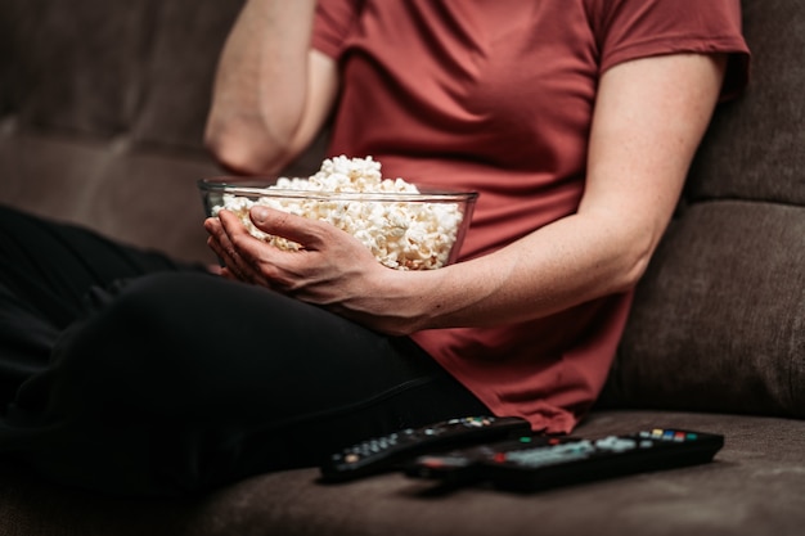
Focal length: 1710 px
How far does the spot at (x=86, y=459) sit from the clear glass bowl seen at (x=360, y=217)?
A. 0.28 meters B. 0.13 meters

A

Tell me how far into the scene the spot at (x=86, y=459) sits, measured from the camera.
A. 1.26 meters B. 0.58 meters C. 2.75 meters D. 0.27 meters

A

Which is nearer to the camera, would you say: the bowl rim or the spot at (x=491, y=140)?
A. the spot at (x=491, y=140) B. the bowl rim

B

